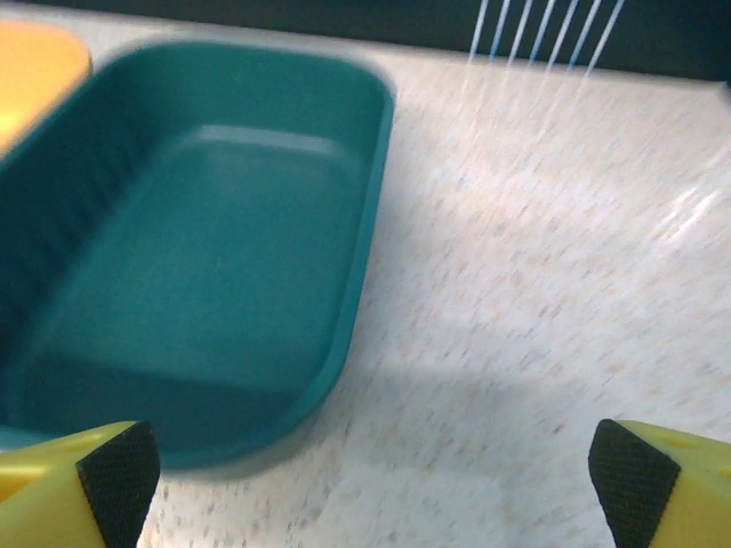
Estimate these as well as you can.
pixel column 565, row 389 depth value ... 21 centimetres.
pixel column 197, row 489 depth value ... 17 centimetres.
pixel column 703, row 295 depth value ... 25 centimetres.
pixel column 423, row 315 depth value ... 23 centimetres.
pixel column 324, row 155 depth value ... 30 centimetres.
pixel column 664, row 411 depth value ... 21 centimetres.
